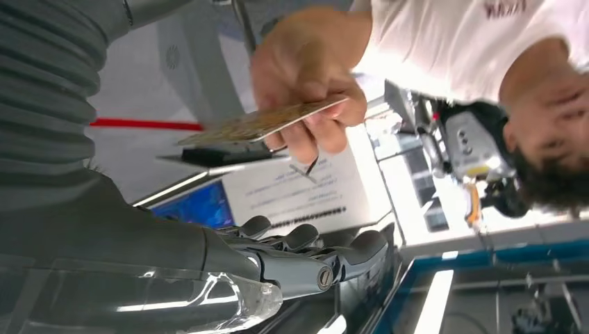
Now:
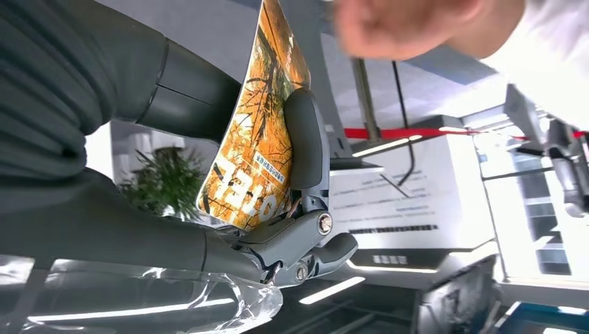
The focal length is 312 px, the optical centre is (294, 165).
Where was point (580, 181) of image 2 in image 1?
[440, 150]
